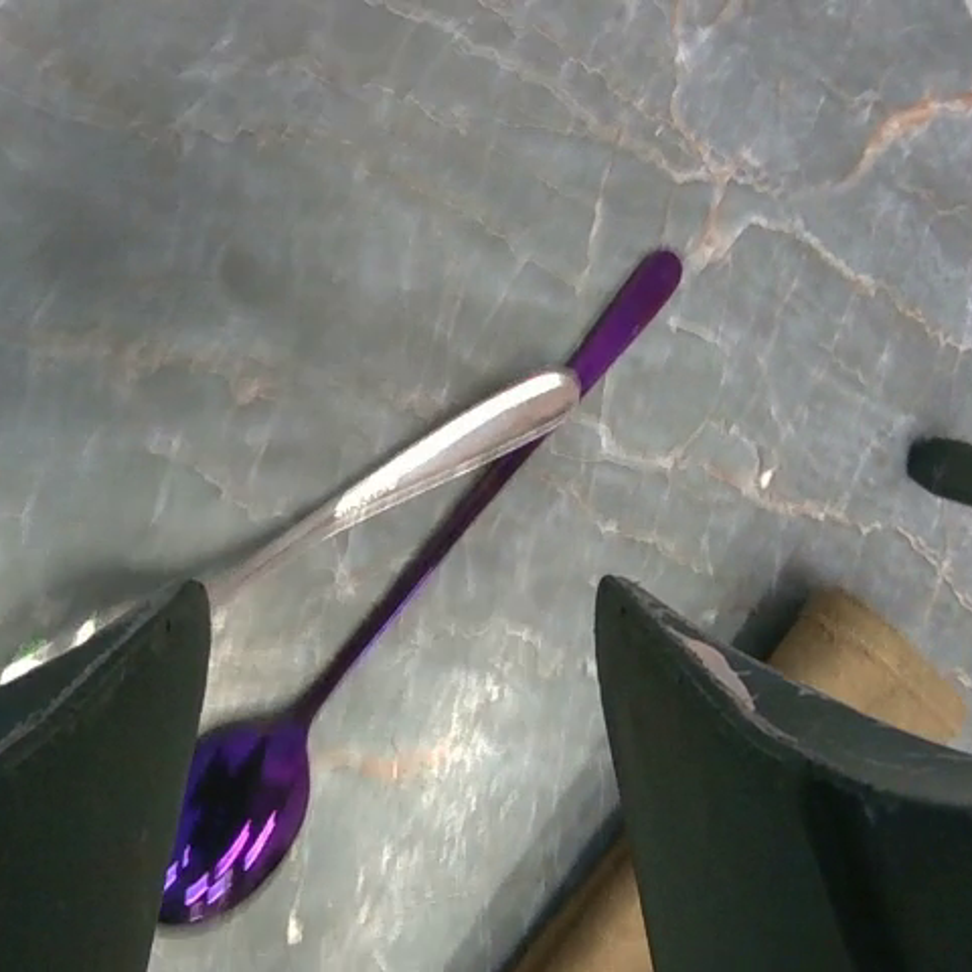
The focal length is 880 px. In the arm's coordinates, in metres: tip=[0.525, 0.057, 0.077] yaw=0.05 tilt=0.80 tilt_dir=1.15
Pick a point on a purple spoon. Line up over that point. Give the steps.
Purple spoon: at (248, 778)
Where the gripper would land: (289, 527)
Error right in the picture ≈ -0.013 m
Error up in the picture ≈ -0.059 m
Picture right, in the arm's axes = (cos(yaw), sin(yaw)) = (cos(0.05), sin(0.05)) = (0.999, 0.050)
Picture up, in the arm's axes = (-sin(yaw), cos(yaw)) = (-0.050, 0.999)
Move = error right * picture right + error up * picture up = -0.013 * (0.999, 0.050) + (-0.059) * (-0.050, 0.999) = (-0.010, -0.060) m
New position = tip + move = (0.525, 0.057) + (-0.010, -0.060) = (0.515, -0.003) m
Distance to move = sqrt((-0.010)^2 + (-0.060)^2) = 0.061 m
Already lined up (within 0.02 m)? 0.061 >= 0.02, so no
